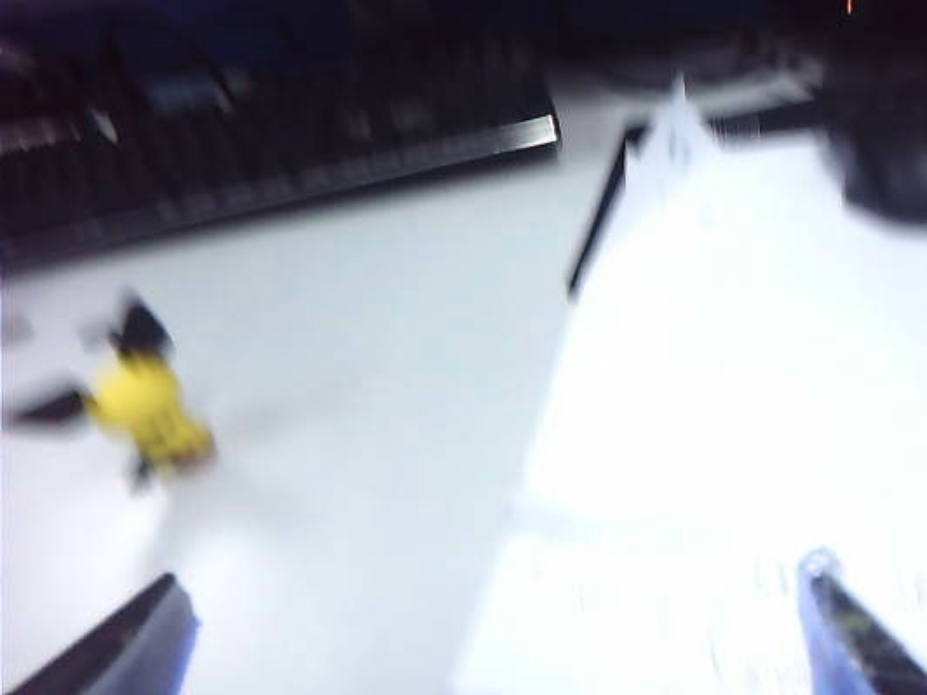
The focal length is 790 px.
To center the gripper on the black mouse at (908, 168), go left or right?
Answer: My answer: right.
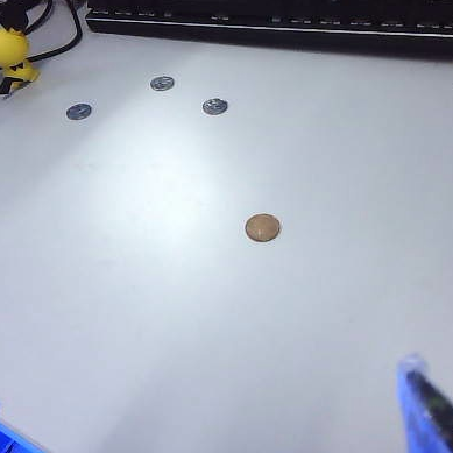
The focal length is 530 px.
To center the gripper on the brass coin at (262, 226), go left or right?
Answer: My answer: right.
